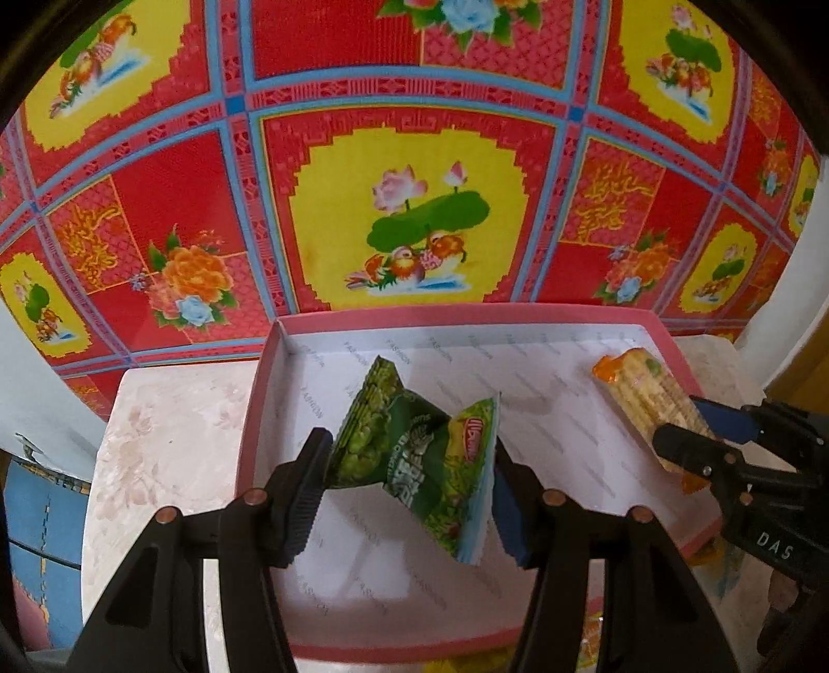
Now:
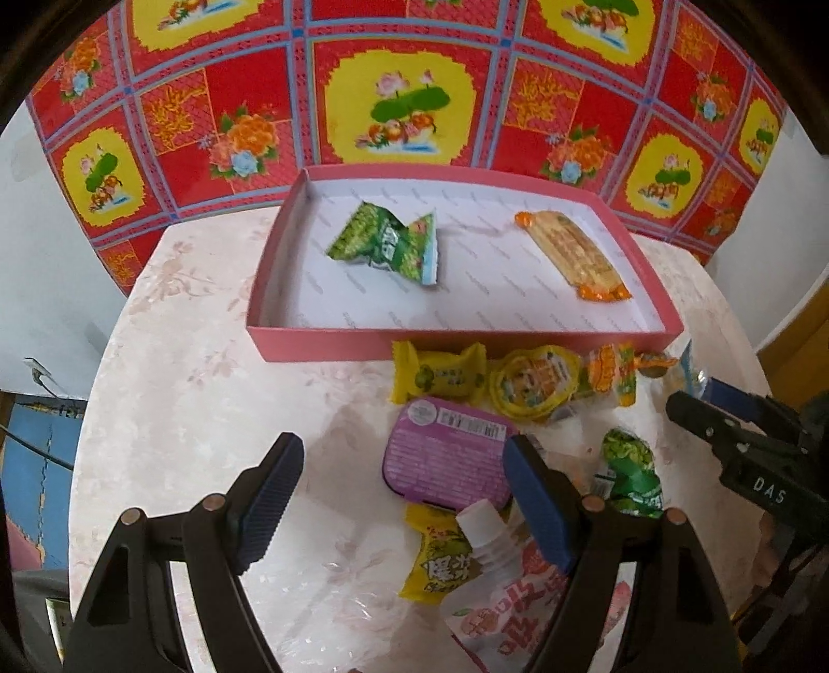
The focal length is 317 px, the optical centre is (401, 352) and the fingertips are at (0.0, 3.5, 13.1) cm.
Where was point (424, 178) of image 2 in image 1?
[448, 324]
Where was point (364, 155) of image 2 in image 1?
[361, 298]
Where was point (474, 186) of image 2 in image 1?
[514, 326]
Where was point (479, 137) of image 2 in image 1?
[526, 263]
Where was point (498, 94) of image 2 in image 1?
[558, 199]
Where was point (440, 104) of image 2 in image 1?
[474, 219]
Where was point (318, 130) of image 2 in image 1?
[288, 266]
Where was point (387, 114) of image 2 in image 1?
[393, 240]
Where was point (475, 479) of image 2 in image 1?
out of view
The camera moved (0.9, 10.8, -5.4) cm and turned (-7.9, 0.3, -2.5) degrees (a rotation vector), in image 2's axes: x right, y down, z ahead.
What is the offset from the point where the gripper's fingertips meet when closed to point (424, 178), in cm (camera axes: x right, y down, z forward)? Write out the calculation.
In image 1: (448, 324)
Lens distortion: too large to triangulate
Estimated depth ≈ 24.5 cm
Right of the camera ≈ 2.0 cm
Down from the camera ≈ -15.1 cm
Offset = (right, down, depth) − fingertips = (2.0, -15.1, 24.5) − (0.0, 3.5, 13.1) = (2.0, -18.6, 11.4) cm
Would closing now pinch that exact spot? no
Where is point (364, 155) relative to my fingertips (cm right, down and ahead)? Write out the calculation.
In image 1: (361, 298)
Lens distortion: too large to triangulate
Estimated depth ≈ 22.4 cm
Right of the camera ≈ -3.1 cm
Down from the camera ≈ -16.4 cm
Offset = (right, down, depth) − fingertips = (-3.1, -16.4, 22.4) − (0.0, 3.5, 13.1) = (-3.1, -19.9, 9.3) cm
Would closing now pinch that exact spot? no
